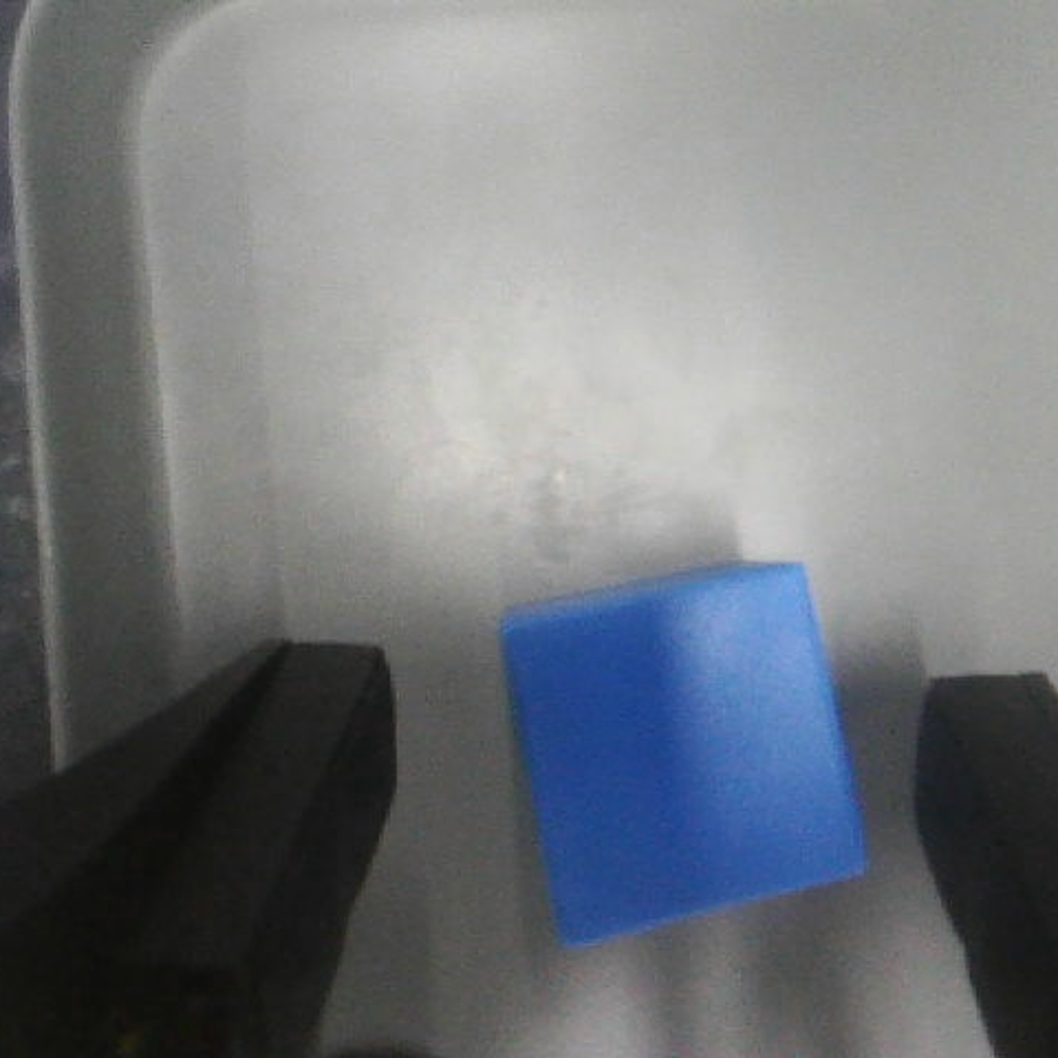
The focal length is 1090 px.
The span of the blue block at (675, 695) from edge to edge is 4 centimetres.
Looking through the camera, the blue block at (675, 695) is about 12 centimetres away.
